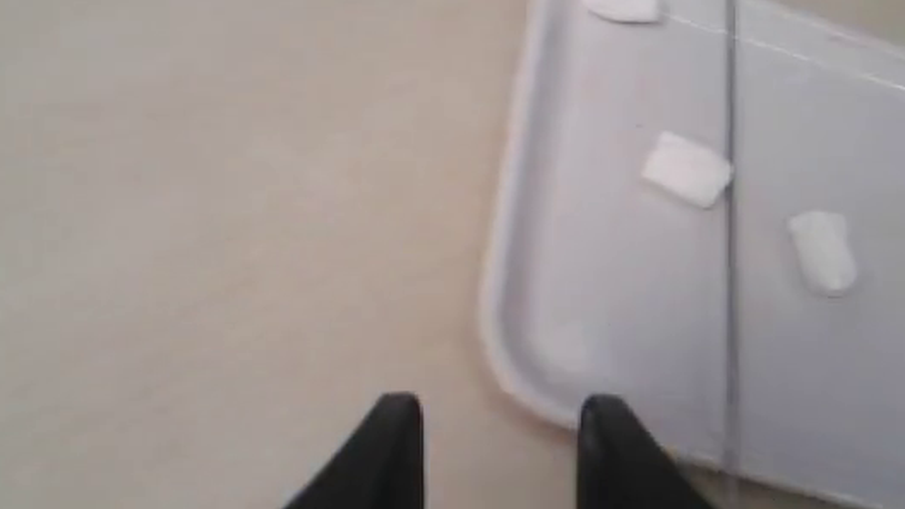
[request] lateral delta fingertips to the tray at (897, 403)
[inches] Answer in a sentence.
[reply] The horizontal offset in the image from the tool tip to the tray at (897, 403) is 5.2 inches to the right.
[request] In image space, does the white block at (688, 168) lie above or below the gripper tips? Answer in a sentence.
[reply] In the photo, the white block at (688, 168) is above the gripper tips.
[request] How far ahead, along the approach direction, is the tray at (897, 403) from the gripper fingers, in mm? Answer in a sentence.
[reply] Along the gripper's pointing direction, the tray at (897, 403) lies ahead of the fingertips by 143 millimetres.
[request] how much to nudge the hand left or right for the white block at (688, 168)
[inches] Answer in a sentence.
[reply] I need to move sideways to line up with the white block at (688, 168), and the move is 2.6 inches to the right.
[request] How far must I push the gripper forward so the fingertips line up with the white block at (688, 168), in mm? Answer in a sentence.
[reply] In the gripper's forward direction, the gap from the tips to the white block at (688, 168) measures 189 millimetres.
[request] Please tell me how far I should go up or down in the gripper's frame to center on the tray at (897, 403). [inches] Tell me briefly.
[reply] Move the gripper 3.2 inches down.
